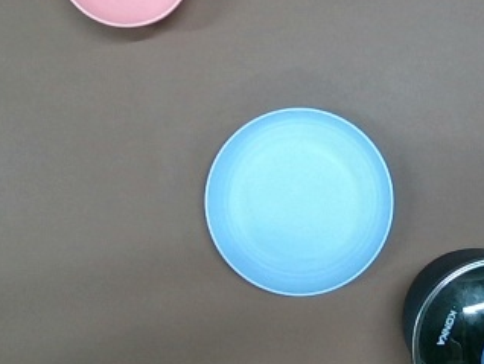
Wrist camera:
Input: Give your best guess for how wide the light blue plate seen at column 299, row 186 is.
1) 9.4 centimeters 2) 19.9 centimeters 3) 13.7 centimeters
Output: 2
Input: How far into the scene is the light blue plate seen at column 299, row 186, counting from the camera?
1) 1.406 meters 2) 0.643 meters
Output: 2
